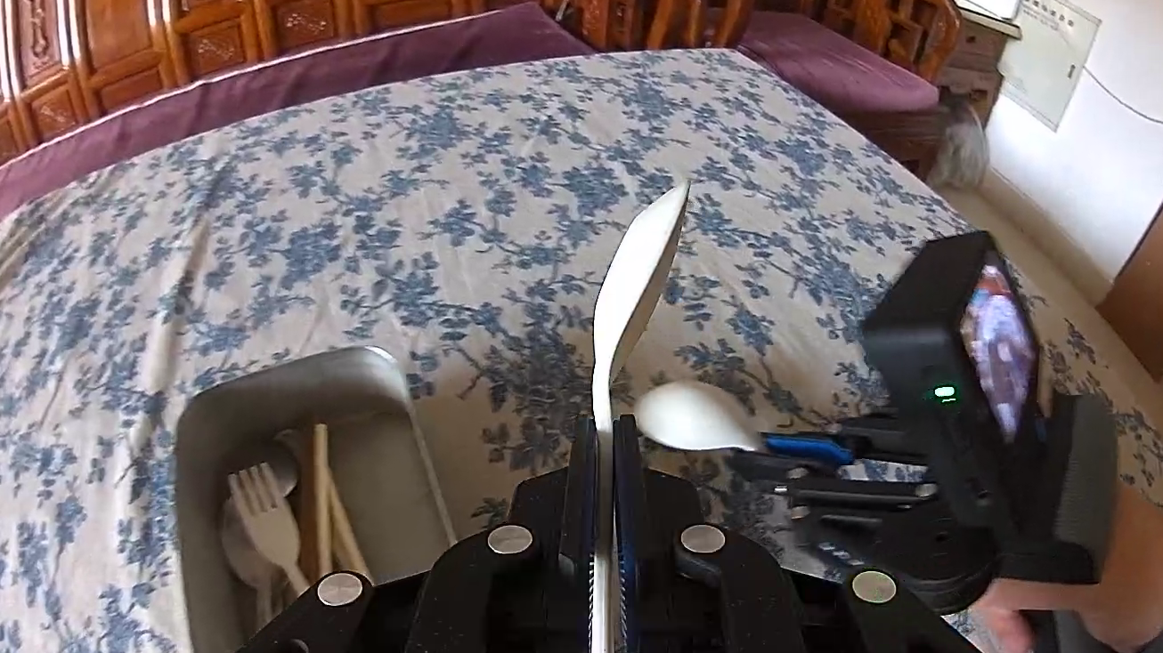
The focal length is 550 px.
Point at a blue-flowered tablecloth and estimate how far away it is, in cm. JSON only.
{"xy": [428, 189], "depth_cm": 42.7}
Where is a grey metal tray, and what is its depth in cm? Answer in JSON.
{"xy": [201, 430], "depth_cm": 20.9}
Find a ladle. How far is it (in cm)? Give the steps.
Location: (687, 416)
Endpoints: (699, 382), (699, 450)
Size in the image = 450 - 382 = 68 px
Actual size ~ 3.5 cm
Depth = focal length * actual size / size in the image = 550 * 3.5 / 68 = 28.3 cm
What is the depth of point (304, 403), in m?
0.248
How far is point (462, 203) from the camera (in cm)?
41.8
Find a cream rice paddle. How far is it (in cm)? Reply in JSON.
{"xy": [638, 287], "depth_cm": 12.7}
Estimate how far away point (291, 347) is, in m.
0.303
